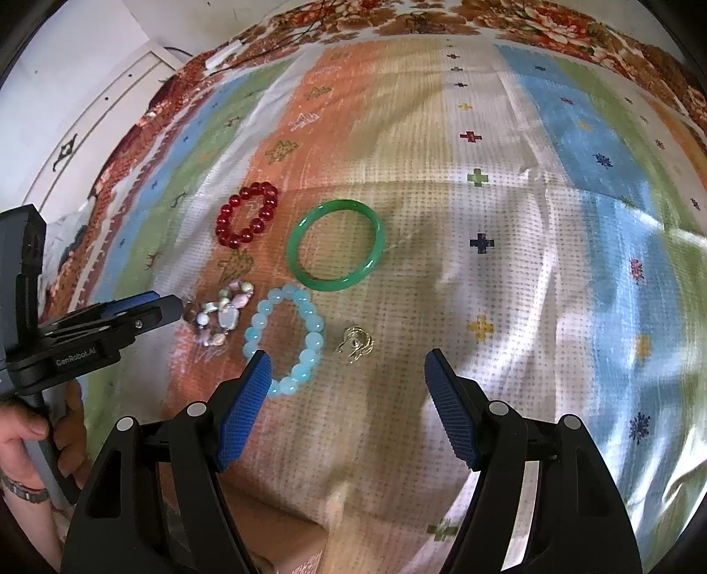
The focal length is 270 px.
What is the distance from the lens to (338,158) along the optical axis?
0.229 meters

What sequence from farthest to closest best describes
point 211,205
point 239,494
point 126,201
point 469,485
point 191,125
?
point 191,125 > point 126,201 > point 211,205 > point 239,494 > point 469,485

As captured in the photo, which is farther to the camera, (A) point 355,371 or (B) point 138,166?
(B) point 138,166

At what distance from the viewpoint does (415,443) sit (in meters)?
0.127

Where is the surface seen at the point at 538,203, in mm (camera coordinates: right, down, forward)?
(136, -63, 157)

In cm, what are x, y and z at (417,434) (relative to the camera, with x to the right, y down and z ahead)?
(3.5, 7.8, 12.9)

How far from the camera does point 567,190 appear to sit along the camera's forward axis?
0.496ft

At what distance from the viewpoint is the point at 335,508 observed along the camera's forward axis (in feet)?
0.399

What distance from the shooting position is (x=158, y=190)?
325mm

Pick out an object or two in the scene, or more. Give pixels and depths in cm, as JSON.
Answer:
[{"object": "gold charm", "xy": [354, 343], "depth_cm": 16.2}]

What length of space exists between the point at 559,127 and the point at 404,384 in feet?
0.943

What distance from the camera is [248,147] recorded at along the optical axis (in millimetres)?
286

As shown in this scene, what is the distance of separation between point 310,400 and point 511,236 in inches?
6.58

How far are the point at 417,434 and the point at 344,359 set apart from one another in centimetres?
6.2

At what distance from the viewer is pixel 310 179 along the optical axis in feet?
0.748

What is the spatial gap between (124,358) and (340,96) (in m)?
0.398

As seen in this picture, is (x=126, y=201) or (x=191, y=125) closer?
(x=126, y=201)

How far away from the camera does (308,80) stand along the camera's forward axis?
0.328 meters
